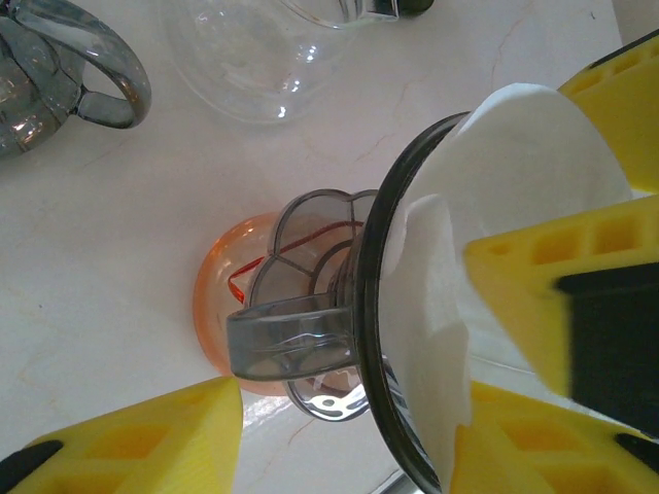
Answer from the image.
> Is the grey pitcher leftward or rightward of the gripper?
Left.
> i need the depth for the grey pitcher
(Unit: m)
0.129 m.
